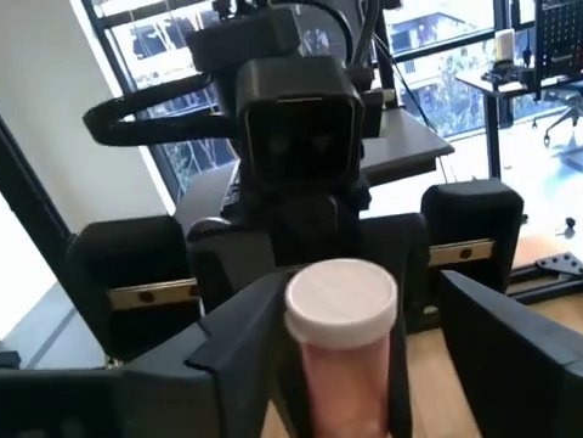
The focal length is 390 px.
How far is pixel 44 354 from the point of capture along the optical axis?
2440 mm

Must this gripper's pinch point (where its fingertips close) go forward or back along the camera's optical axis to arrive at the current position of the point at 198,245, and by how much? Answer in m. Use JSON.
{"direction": "forward", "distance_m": 0.047}

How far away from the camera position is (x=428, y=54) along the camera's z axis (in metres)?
3.315

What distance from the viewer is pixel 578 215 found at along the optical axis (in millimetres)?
2071

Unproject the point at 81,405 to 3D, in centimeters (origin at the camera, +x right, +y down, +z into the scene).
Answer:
(-1.9, 1.7, 3.7)

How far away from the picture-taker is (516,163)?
282.5 centimetres

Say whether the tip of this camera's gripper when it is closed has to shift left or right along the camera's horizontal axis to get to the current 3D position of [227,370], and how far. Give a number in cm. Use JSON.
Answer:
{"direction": "left", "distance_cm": 3.1}

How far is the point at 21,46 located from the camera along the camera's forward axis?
2771mm

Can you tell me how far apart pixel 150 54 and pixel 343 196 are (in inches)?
132.99

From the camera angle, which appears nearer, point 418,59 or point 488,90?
point 488,90

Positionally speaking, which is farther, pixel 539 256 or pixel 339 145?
pixel 539 256

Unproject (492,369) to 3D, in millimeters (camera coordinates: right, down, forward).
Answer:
(40, 30, 75)

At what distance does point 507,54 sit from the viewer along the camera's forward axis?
2253 mm

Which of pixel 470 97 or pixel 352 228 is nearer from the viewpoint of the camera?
pixel 352 228

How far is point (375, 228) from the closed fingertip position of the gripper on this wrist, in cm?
5.6

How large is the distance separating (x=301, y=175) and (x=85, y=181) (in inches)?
134.74

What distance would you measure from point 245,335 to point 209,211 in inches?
42.47

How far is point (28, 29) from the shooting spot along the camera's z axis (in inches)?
107.28

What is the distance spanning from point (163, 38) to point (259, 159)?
10.990 ft

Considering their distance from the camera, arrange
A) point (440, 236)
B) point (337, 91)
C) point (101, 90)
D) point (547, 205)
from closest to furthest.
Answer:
point (337, 91) < point (440, 236) < point (547, 205) < point (101, 90)

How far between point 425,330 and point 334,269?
0.569 meters

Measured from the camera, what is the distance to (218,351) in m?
0.065

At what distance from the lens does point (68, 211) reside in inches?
129.57

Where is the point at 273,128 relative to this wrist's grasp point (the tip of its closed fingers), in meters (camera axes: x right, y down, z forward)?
(-0.028, -0.053, 0.045)

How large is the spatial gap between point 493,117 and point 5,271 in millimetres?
3301

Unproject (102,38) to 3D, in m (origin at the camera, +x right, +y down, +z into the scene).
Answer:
(-1.356, -1.304, 2.974)

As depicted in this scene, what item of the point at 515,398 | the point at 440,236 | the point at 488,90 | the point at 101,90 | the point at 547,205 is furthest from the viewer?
the point at 101,90
